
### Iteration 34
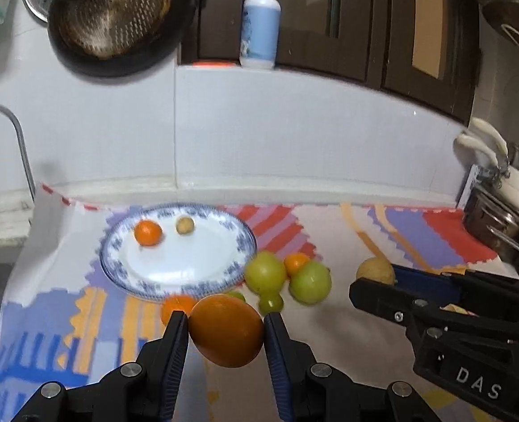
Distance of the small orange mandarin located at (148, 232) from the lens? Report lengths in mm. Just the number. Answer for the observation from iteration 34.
348

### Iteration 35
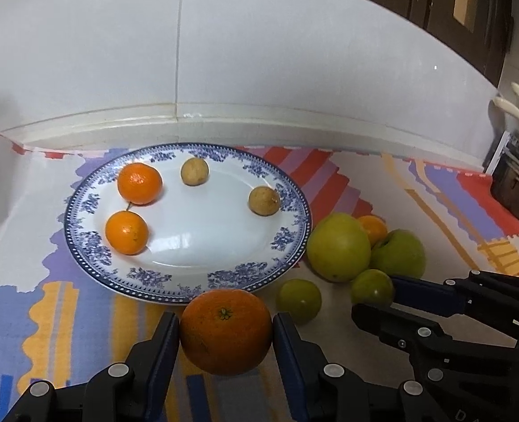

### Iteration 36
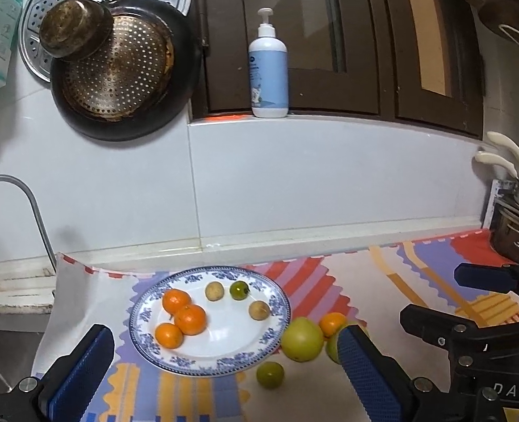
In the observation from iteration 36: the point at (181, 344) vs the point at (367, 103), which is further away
point at (367, 103)
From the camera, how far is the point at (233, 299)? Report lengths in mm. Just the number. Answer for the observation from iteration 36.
380
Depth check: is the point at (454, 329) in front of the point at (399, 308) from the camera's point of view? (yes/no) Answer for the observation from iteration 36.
Yes.
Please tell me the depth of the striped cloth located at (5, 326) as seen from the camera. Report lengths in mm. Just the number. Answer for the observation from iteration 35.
113
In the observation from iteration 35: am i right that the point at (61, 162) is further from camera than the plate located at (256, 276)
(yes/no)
Yes.
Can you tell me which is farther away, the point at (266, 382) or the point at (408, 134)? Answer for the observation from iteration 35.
point at (408, 134)
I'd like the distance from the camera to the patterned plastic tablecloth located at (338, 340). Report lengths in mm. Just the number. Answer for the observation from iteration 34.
265
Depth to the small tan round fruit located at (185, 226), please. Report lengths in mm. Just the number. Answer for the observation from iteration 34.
392
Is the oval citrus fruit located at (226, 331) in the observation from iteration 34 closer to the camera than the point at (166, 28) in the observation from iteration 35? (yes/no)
Yes.
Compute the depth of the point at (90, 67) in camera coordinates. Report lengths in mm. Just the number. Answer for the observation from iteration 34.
306
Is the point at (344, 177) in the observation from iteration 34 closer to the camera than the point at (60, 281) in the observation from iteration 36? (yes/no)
No.
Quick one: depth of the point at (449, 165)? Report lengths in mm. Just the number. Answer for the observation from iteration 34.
569
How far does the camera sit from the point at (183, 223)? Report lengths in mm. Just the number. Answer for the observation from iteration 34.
392
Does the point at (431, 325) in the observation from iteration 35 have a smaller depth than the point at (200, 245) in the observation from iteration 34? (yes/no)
Yes.
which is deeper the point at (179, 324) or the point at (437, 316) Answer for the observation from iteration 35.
point at (437, 316)
